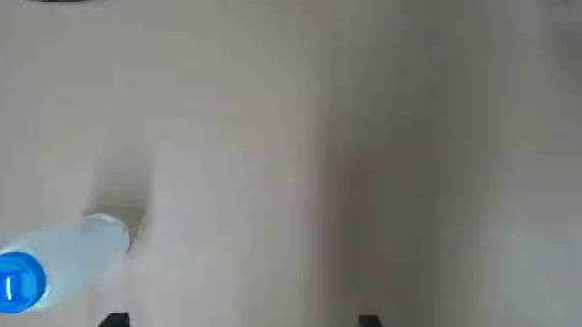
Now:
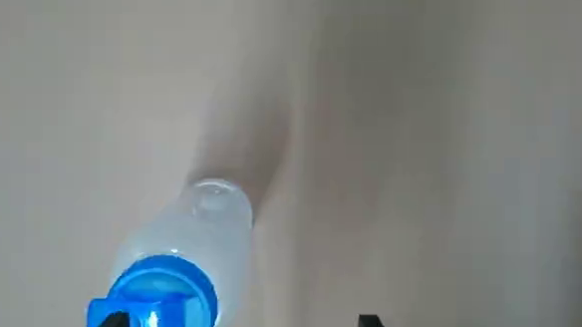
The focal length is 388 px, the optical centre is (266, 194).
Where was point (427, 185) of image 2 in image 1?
[250, 213]
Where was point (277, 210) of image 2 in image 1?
[144, 233]
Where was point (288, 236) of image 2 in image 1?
[153, 252]
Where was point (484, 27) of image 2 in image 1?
[279, 105]
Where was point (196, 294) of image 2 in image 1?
[28, 270]
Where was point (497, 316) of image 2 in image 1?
[312, 308]
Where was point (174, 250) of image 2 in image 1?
[25, 249]
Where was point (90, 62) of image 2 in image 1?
[13, 135]
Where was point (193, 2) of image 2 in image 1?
[82, 95]
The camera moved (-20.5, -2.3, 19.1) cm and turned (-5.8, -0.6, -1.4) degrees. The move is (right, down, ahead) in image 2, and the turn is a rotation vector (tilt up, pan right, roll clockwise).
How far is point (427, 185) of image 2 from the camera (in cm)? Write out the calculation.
In image 1: (250, 213)
Lens distortion: small
With the camera's turn undone = (250, 213) rotated by (5.8, 0.6, 1.4) degrees = (254, 173)
Shift in x = 254 - 427 = -173 px
Pixels from centre = 254 - 266 = -12 px
Depth = (focal length × move right - pixels from centre × move ahead) / shift = (388 × (-20.5) - (-12) × 19.1) / (-173) = (-7954 - (-229.2)) / (-173) = -7724.8 / (-173) = 44.7 cm
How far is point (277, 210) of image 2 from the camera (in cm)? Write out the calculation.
In image 1: (144, 233)
Lens distortion: small
With the camera's turn undone = (144, 233) rotated by (5.8, 0.6, 1.4) degrees = (149, 191)
Shift in x = 149 - 277 = -128 px
Pixels from centre = 149 - 266 = -117 px
Depth = (focal length × move right - pixels from centre × move ahead) / shift = (388 × (-20.5) - (-117) × 19.1) / (-128) = (-7954 - (-2234.7)) / (-128) = -5719.3 / (-128) = 44.7 cm
